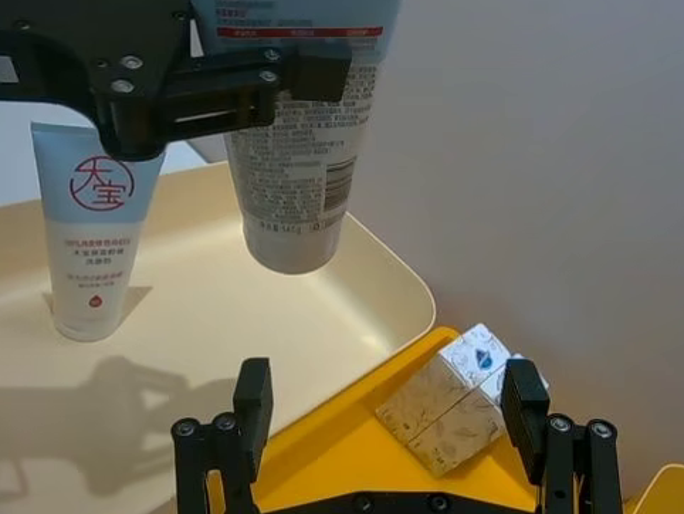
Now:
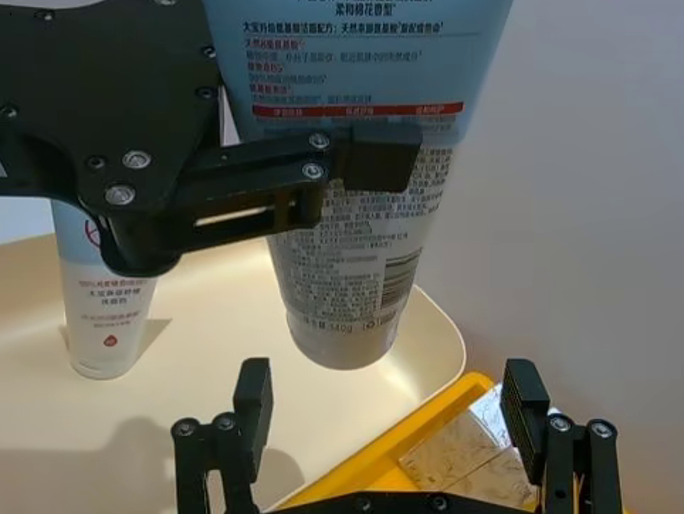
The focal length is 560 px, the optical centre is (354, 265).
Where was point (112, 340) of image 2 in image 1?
[97, 300]
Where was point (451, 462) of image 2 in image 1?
[424, 406]
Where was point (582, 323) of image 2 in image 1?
[541, 272]
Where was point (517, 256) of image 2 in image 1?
[480, 213]
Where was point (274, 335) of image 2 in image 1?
[253, 300]
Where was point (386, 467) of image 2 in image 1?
[363, 417]
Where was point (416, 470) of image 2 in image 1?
[392, 419]
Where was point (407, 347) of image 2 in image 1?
[381, 308]
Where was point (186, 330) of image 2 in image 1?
[168, 295]
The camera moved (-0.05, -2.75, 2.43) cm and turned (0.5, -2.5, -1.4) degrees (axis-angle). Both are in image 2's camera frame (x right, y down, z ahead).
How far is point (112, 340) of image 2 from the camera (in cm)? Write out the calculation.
Same point in image 1: (97, 300)
Lens distortion: small
Without the rotation = (97, 300) rotated by (-0.5, 2.5, 1.4) degrees = (125, 298)
Parallax in y = 298 - 340 = -42 px
Pixels from centre = 298 - 265 = 33 px
Depth = (focal length × move down - pixels from centre × move ahead) / parallax = (560 × (-2.75) - 33 × 2.43) / (-42) = (-1540 - 80.19) / (-42) = -1620.19 / (-42) = 38.6 cm
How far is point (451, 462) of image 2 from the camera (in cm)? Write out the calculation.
Same point in image 1: (424, 406)
Lens distortion: small
Without the rotation = (424, 406) rotated by (-0.5, 2.5, 1.4) degrees = (446, 414)
Parallax in y = 414 - 462 = -48 px
Pixels from centre = 414 - 265 = 149 px
Depth = (focal length × move down - pixels from centre × move ahead) / parallax = (560 × (-2.75) - 149 × 2.43) / (-48) = (-1540 - 362.07) / (-48) = -1902.07 / (-48) = 39.6 cm
